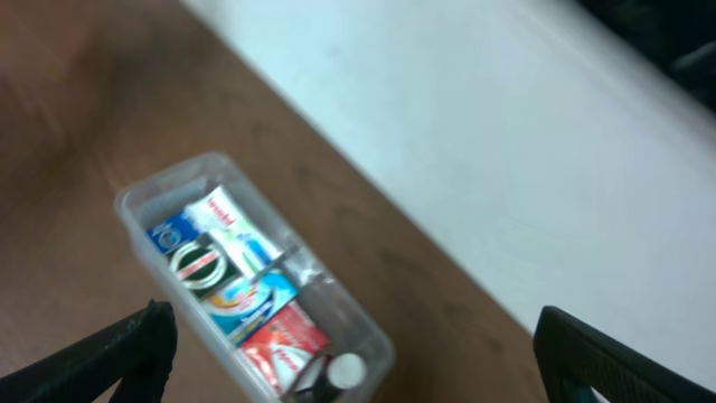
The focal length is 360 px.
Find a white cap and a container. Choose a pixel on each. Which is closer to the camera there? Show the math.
White cap: pixel (347, 367), depth ≈ 35.2 cm
Container: pixel (154, 199), depth ≈ 40.2 cm
Depths: 35.2 < 40.2
Closer: white cap
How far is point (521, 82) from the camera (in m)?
0.442
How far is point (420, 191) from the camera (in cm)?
61.5
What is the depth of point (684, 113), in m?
0.393
